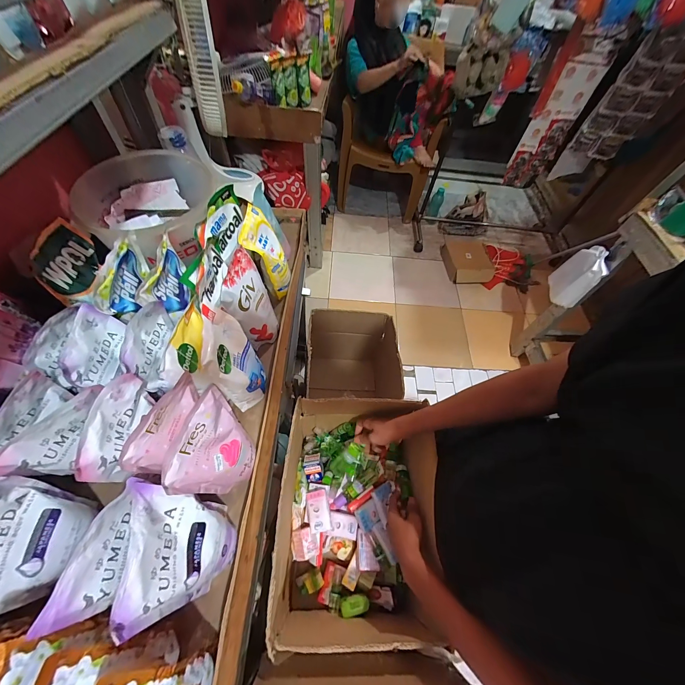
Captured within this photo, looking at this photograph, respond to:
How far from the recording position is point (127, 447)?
0.354 meters

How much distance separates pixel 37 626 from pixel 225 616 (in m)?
0.201

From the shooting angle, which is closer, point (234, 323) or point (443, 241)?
point (234, 323)

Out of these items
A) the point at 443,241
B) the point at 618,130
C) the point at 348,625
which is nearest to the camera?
the point at 348,625

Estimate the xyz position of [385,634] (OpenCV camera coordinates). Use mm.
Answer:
(73, 491, 491)

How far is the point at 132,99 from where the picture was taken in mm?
613

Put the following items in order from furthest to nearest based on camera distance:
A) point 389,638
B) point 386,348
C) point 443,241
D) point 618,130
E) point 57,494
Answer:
point 443,241
point 618,130
point 386,348
point 389,638
point 57,494

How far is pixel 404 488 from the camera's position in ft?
2.099

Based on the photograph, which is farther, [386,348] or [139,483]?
[386,348]

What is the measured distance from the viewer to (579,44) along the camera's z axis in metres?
1.335

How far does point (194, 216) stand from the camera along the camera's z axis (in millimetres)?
559

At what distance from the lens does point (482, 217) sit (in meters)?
2.030

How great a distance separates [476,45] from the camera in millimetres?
1276

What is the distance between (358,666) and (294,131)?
1.537 m

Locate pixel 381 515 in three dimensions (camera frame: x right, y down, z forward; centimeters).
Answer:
(8.9, 38.9, 65.8)

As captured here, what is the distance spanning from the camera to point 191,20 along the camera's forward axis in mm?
737

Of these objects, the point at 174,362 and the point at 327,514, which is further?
the point at 327,514

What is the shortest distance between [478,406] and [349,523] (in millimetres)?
427

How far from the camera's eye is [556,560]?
0.873ft

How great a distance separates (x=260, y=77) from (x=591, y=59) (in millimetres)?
1544

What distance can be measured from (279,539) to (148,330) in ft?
1.705

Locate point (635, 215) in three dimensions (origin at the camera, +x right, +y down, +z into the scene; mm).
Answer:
(1023, -444, 1020)

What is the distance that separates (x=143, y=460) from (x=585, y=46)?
2.271m
